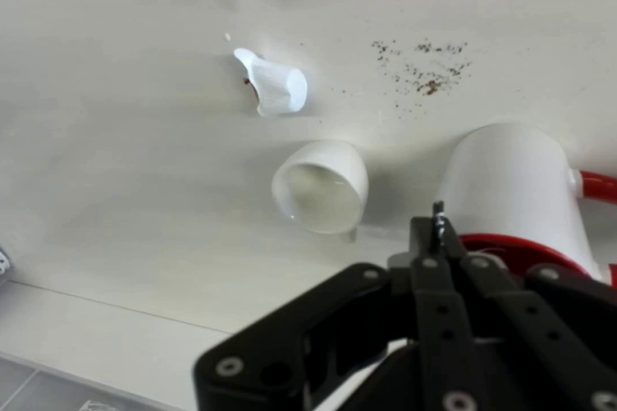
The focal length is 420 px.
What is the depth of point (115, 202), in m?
0.440
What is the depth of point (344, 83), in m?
0.266
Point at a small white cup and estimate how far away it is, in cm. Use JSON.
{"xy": [349, 165], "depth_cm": 26.7}
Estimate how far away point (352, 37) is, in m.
0.245
